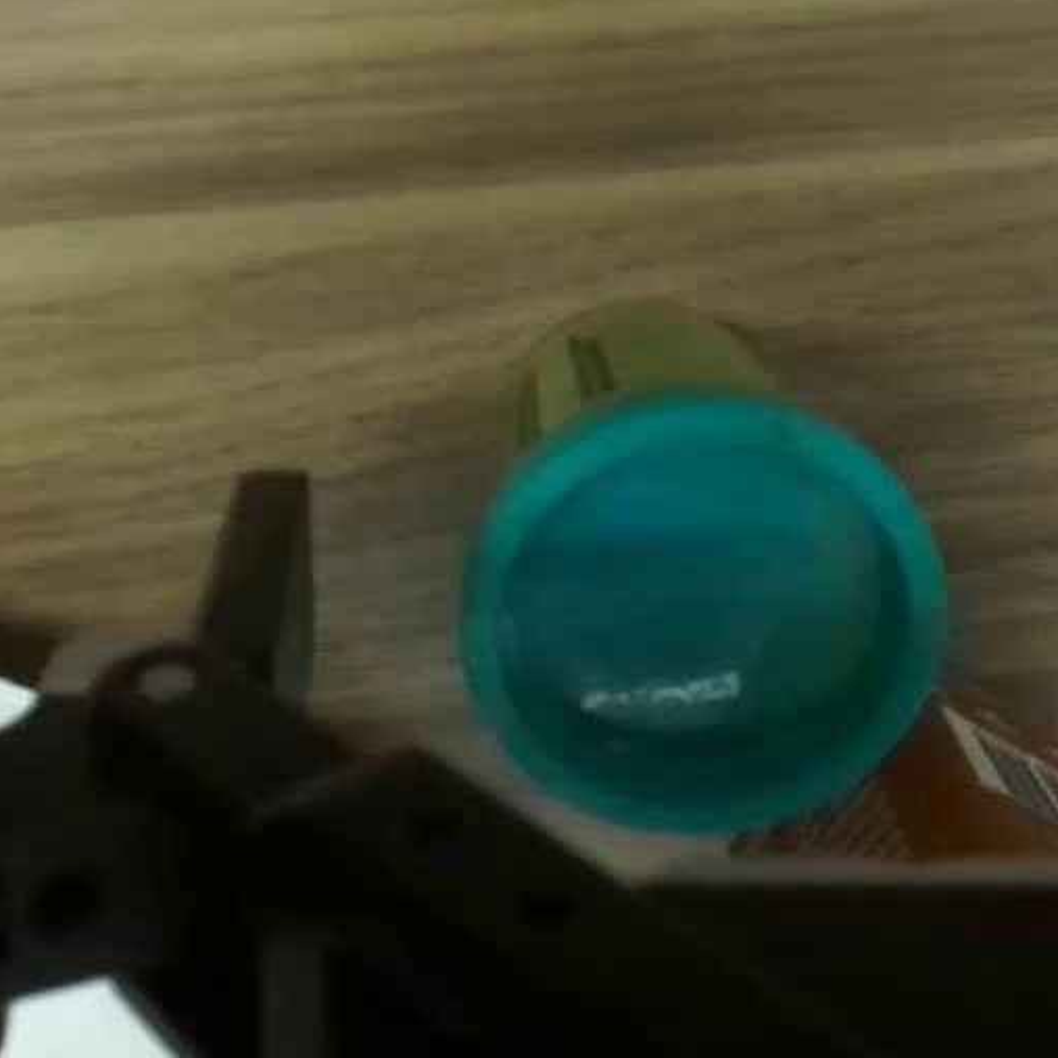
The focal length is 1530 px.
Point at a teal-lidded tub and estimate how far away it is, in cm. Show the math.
Position in the image: (702, 608)
Opposite edges: (487, 511), (944, 664)
Size in the image = √((944 − 487)² + (664 − 511)²) = 482 px
Actual size ≈ 5.2 cm
Depth = focal length × actual size / size in the image = 1530 × 5.2 / 482 = 16.5 cm
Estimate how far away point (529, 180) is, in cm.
20.1
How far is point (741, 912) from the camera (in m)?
0.092
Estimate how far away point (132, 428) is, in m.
0.212
